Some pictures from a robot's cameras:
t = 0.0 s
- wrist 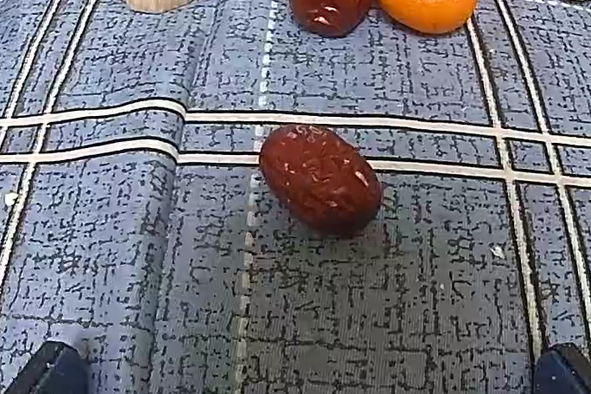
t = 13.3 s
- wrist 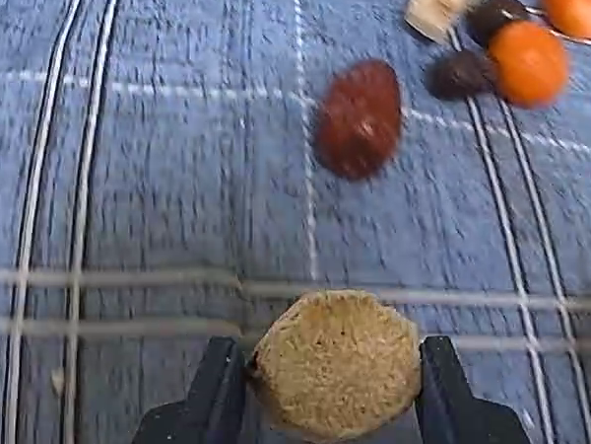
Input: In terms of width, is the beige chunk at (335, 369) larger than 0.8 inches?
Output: yes
